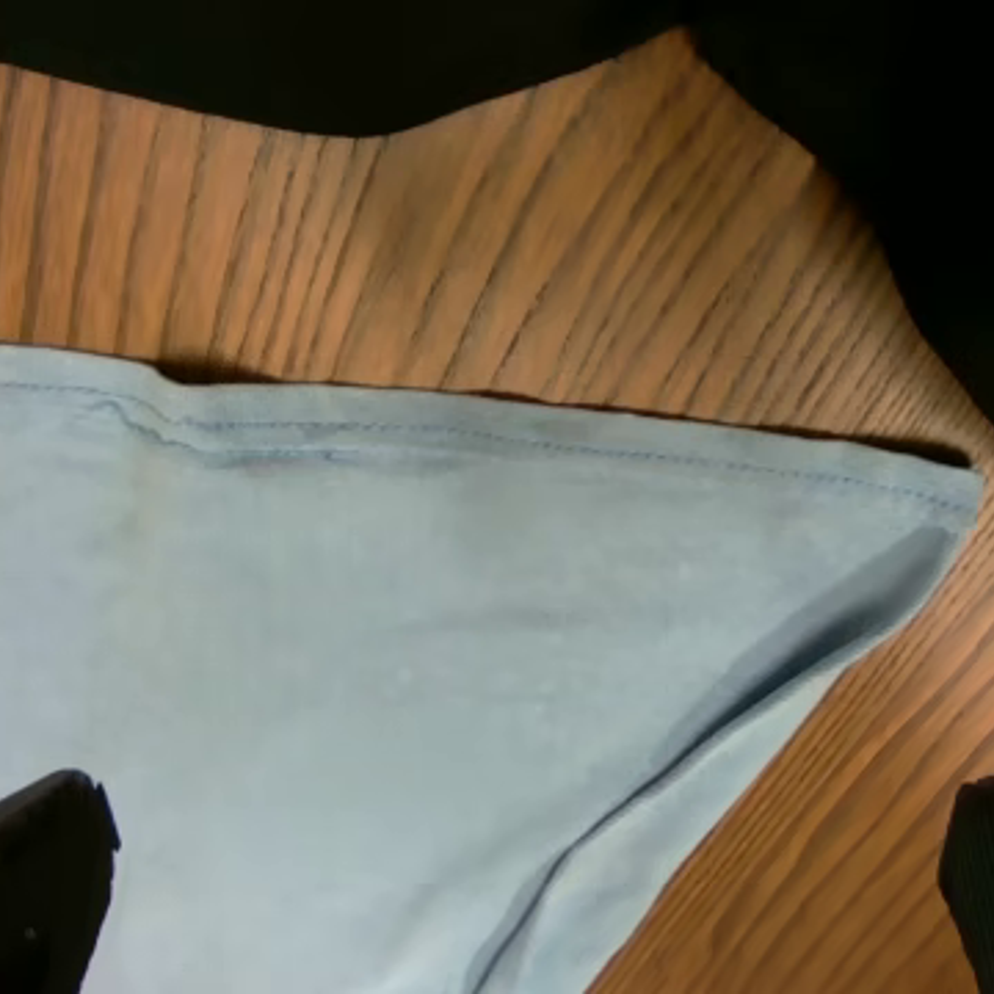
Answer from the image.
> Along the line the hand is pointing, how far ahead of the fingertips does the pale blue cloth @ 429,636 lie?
12 cm.
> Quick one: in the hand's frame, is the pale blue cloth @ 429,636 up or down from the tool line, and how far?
Down by 6 cm.
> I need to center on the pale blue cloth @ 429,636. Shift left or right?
Left.
